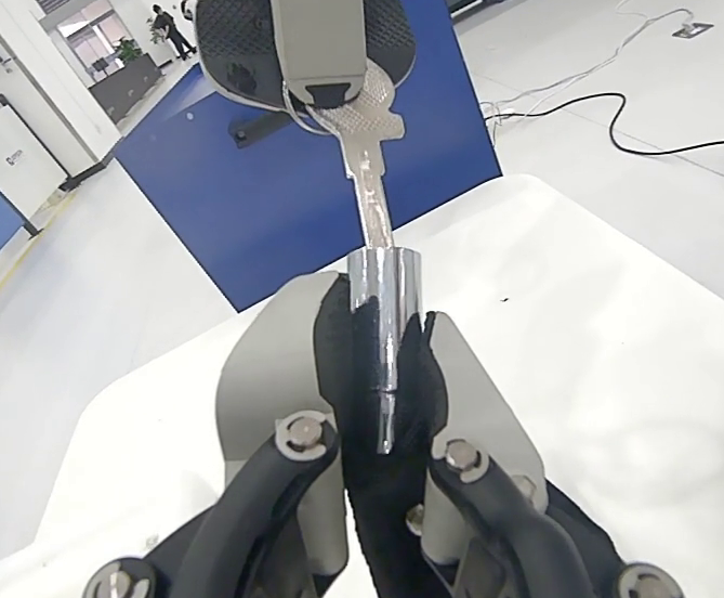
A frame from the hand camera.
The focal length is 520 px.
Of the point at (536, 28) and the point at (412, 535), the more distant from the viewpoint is the point at (536, 28).
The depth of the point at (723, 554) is 22.0 cm.
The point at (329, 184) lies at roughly 63.6 cm from the camera.
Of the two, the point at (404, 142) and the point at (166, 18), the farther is the point at (166, 18).
